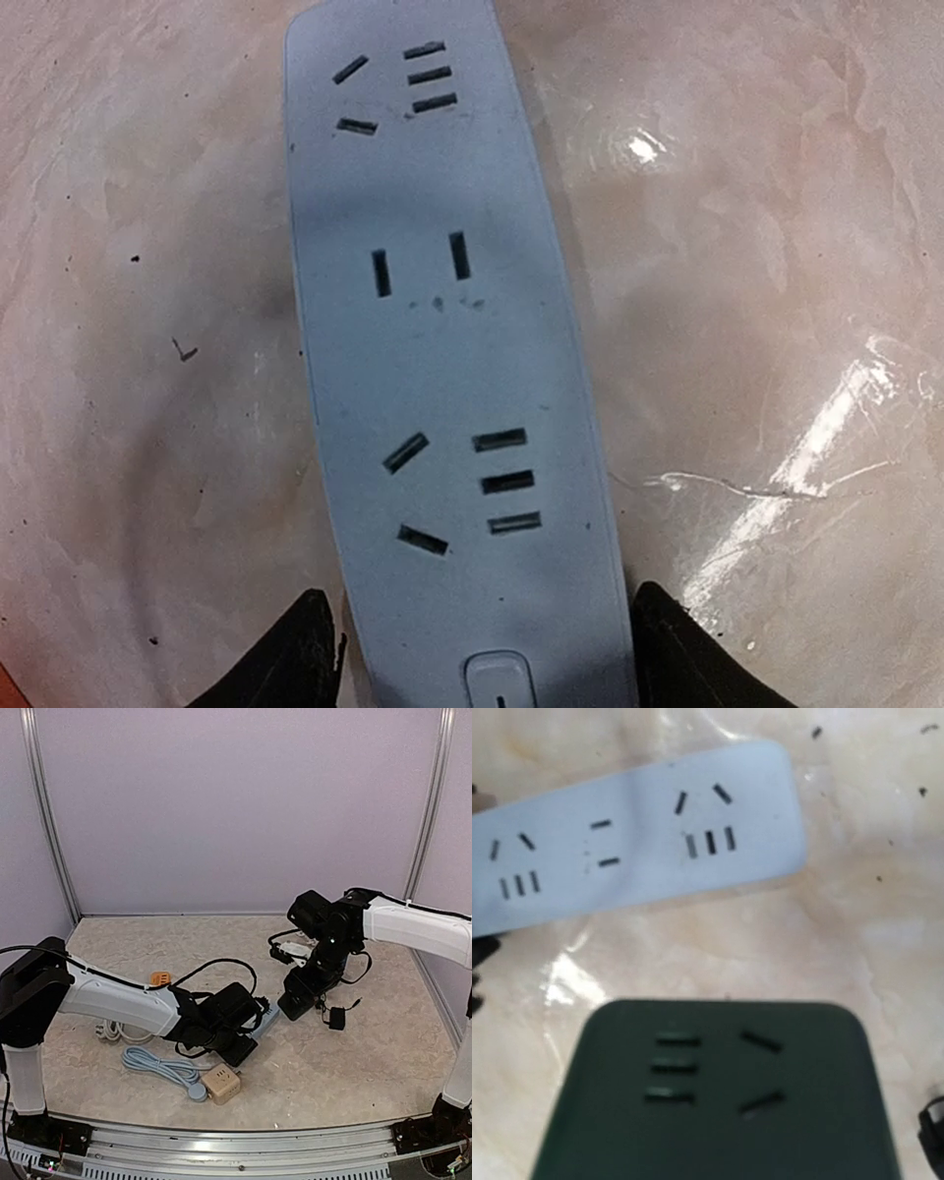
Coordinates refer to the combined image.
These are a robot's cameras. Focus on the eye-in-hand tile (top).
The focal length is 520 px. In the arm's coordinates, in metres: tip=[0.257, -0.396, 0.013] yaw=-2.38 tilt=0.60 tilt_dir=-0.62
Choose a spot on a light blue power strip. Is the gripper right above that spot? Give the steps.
Light blue power strip: pixel (444, 340)
Spot straight below the gripper: (480, 612)
Error right in the image ≈ -0.001 m
Error up in the image ≈ 0.051 m
Image right, in the arm's axes = (cos(yaw), sin(yaw)) = (cos(-2.38), sin(-2.38)) = (-0.724, -0.690)
Image up, in the arm's axes = (-sin(yaw), cos(yaw)) = (0.690, -0.724)
Move = error right · image right + error up · image up = -0.001 · (-0.724, -0.690) + 0.051 · (0.690, -0.724) = (0.036, -0.036) m
New position = tip + move = (0.257, -0.396) + (0.036, -0.036) = (0.293, -0.432) m
Length of the move = √(0.036² + (-0.036)²) = 0.051 m
Lined up (within 0.02 m)? 0.051 ≥ 0.02, so no
